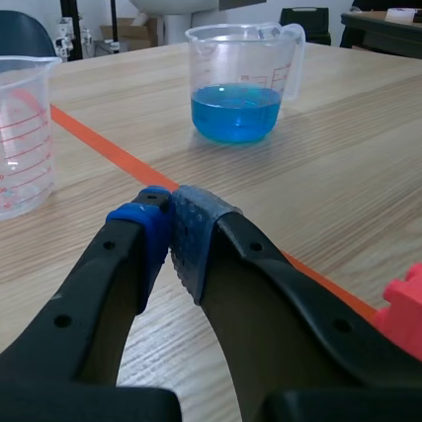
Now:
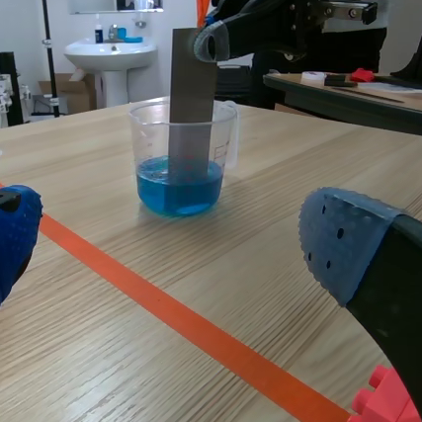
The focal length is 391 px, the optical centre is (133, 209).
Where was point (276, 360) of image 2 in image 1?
[314, 266]
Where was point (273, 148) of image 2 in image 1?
[340, 85]
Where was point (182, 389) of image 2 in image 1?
hidden
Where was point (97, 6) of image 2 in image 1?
out of view
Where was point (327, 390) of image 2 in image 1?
[363, 294]
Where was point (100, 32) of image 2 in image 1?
out of view
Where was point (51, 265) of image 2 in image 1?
[104, 177]
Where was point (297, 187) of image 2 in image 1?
[362, 121]
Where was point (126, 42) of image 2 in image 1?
out of view
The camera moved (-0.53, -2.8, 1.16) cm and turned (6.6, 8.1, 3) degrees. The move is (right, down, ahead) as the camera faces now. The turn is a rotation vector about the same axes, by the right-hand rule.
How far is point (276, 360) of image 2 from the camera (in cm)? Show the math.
Match in image 1: (314, 266)
Lens distortion: small
With the camera's turn undone = (314, 266) rotated by (-6.6, -8.1, -3) degrees = (257, 301)
Disparity in y = 301 - 360 = -59 px
Pixels from centre = 301 - 209 = 92 px
Depth = (focal length * move down - pixels from centre * move ahead) / disparity = (391 * (-2.8) - 92 * 1.16) / (-59) = (-1094.8 - 106.72) / (-59) = -1201.52 / (-59) = 20.4 cm
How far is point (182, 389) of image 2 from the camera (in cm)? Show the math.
Match in image 1: hidden, so can't triangulate
Depth by eye: about 18.4 cm
